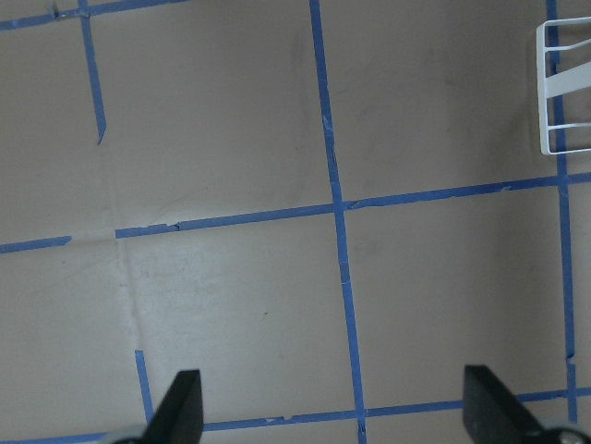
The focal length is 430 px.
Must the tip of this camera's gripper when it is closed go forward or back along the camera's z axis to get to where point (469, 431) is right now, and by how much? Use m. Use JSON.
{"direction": "back", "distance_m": 0.019}

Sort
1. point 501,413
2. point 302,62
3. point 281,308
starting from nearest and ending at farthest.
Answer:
point 501,413, point 302,62, point 281,308

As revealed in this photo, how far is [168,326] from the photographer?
49.2cm

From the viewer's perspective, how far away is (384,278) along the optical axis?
0.474 m

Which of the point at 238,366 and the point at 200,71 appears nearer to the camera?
the point at 200,71

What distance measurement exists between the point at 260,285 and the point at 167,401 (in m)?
0.359

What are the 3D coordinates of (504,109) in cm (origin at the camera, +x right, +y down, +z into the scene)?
(21.6, -11.7, 44.8)

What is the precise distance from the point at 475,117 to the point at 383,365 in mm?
288

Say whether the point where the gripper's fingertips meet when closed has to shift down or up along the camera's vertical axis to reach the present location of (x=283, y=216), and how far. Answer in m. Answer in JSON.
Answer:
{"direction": "up", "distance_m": 0.063}

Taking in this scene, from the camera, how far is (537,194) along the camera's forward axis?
0.456 metres

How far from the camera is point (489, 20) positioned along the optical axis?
439 millimetres

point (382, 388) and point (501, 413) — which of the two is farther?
point (382, 388)

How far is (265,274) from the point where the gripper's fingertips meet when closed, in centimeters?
32.3

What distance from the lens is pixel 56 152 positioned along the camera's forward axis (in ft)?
1.555

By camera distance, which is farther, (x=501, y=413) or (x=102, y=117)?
(x=102, y=117)

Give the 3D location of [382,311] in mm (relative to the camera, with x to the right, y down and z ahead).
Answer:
(95, 99, 479)

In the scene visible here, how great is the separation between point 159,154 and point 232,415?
0.311 m

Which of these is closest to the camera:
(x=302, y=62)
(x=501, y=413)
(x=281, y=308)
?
(x=501, y=413)

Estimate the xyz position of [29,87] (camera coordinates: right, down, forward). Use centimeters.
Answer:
(-29.3, -14.7, 46.7)

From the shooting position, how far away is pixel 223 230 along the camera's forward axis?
47.6cm

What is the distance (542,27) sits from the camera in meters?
0.427

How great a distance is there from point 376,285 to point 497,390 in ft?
1.156

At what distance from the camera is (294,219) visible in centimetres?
47.1

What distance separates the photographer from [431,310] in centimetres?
47.6

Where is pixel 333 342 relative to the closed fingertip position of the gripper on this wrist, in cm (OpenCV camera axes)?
(2.9, 7.8, 32.5)

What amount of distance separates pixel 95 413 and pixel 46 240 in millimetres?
211

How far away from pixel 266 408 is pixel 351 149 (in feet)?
1.018
